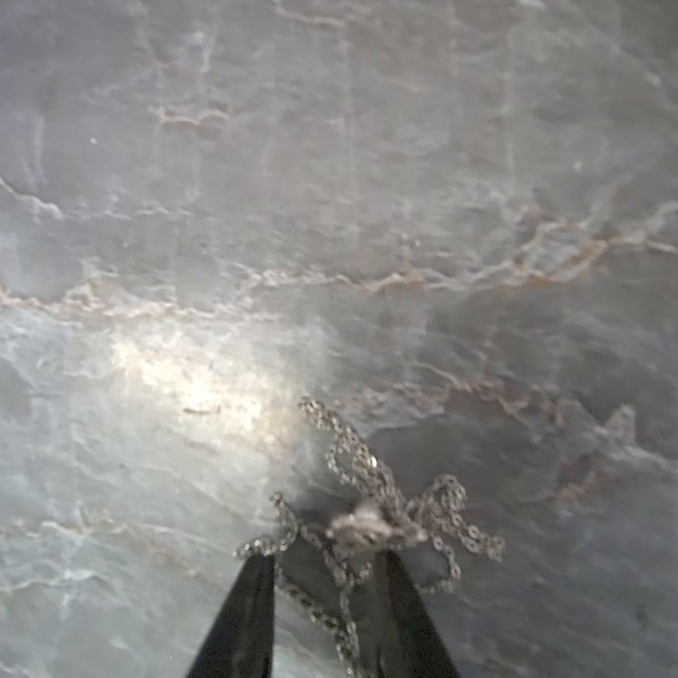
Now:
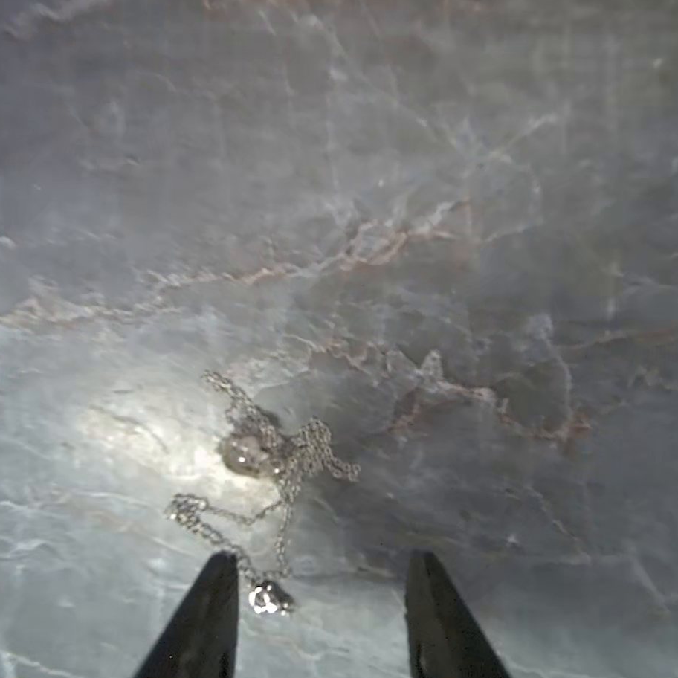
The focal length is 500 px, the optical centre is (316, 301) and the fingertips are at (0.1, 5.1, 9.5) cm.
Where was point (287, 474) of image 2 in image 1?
[403, 537]
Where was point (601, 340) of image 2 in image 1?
out of view
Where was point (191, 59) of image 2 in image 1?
out of view
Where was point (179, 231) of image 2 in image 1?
[280, 213]
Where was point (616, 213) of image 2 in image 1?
out of view
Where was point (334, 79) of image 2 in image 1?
[525, 6]
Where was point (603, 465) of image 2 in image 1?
out of view
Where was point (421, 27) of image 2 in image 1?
out of view
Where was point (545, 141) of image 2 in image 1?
out of view
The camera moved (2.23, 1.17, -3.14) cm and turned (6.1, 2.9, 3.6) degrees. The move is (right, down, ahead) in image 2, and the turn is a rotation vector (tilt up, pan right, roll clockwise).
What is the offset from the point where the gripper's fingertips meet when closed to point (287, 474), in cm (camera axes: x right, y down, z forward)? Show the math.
In image 1: (403, 537)
Lens distortion: small
Without the rotation = (403, 537) rotated by (-6.1, -2.9, -3.6) degrees = (398, 598)
Shift in y = 598 - 474 = 124 px
Pixels from centre = 598 - 301 = 297 px
Depth = (focal length · move down - pixels from centre · move ahead) / shift = (500 · 1.17 - 297 · (-3.14)) / 124 = (585 - (-932.58)) / 124 = 1517.58 / 124 = 12.2 cm
Right of the camera ≈ -0.7 cm
Down from the camera ≈ 4.0 cm
From the fingertips = (right, down, depth) - fingertips = (-0.7, 4.0, 12.2) - (0.1, 5.1, 9.5) = (-0.8, -1.1, 2.7) cm
Would closing now pinch that exact spot? no
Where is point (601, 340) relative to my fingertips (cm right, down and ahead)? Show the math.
In image 1: out of view, so can't triangulate
Depth by eye ≈ 11.1 cm
Right of the camera = (x - centre x) · depth / focal length = (601 - 316) · 11.1 / 500 = 6.3 cm
Down from the camera = (y - centre y) · depth / focal length = (340 - 301) · 11.1 / 500 = 0.9 cm
From the fingertips = (right, down, depth) - fingertips = (6.3, 0.9, 11.1) - (0.1, 5.1, 9.5) = (6.2, -4.2, 1.6) cm
Would closing now pinch that exact spot? no
